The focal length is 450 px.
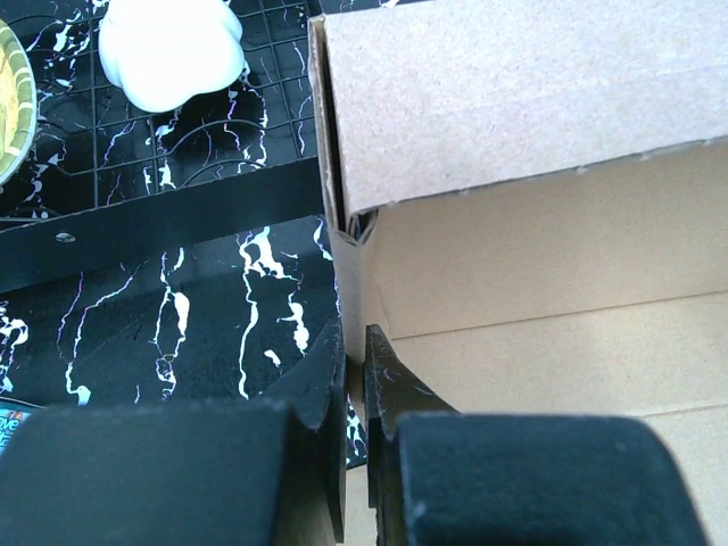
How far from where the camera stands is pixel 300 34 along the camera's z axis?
34.4cm

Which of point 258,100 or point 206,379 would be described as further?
point 258,100

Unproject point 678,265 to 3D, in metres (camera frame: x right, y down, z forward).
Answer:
(0.160, -0.006, 0.225)

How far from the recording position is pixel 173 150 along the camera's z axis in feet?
0.919

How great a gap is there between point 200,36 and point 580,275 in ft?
0.867

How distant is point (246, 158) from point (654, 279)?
0.257m

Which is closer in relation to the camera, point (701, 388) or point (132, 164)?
point (701, 388)

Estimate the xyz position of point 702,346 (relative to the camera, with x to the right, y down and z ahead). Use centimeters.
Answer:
(18.2, 3.7, 23.7)

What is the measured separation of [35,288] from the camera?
0.274 metres

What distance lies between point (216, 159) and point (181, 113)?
5.3 cm

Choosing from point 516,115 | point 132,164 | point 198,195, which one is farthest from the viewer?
point 132,164

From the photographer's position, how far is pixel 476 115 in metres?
0.092

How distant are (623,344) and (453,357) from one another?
0.306 ft

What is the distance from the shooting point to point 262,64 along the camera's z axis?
334 mm

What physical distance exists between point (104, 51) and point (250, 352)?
21.6cm

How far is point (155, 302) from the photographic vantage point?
0.872ft

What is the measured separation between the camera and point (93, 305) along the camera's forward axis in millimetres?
267

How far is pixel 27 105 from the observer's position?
248 mm

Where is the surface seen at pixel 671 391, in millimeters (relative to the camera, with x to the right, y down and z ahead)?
(159, 60, 228)

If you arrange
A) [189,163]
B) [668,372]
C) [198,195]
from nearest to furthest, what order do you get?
[198,195] → [668,372] → [189,163]

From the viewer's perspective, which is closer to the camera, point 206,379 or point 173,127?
point 206,379

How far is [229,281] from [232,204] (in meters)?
0.062

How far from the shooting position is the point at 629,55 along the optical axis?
0.317 ft
